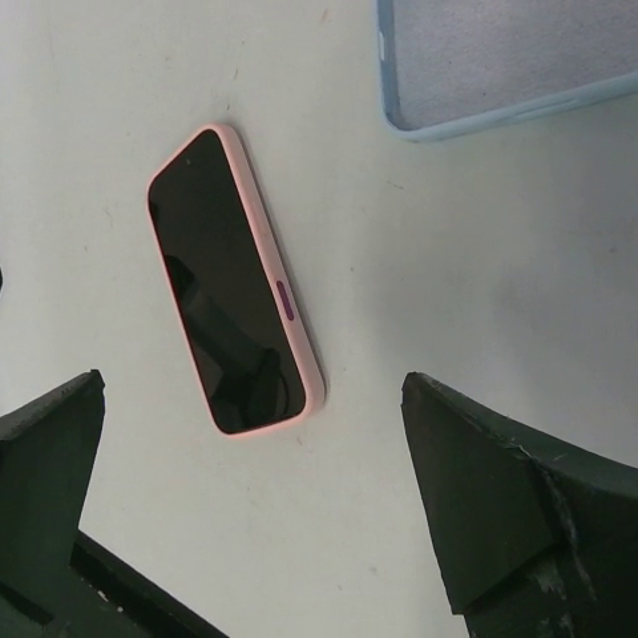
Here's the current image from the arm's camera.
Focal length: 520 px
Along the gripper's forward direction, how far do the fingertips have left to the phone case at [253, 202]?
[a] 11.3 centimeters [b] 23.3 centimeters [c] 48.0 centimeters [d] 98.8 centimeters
a
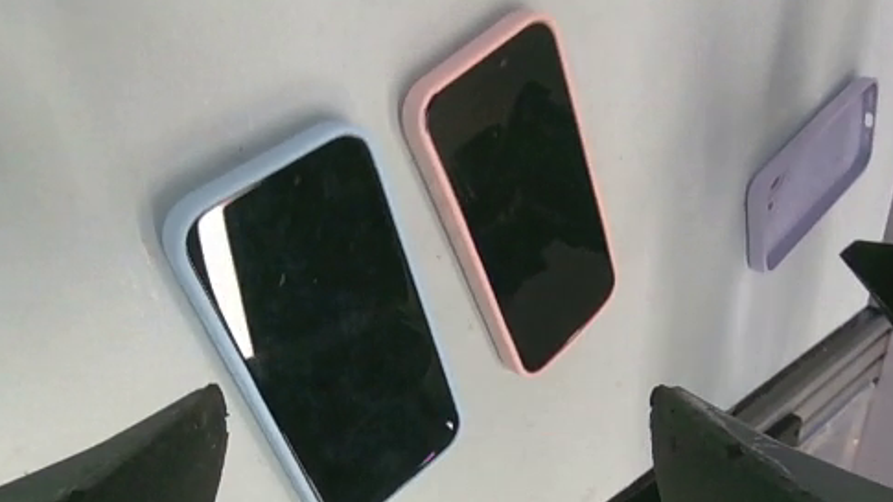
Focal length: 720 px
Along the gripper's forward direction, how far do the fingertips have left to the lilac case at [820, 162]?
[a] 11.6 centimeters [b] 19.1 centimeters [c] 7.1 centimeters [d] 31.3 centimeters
d
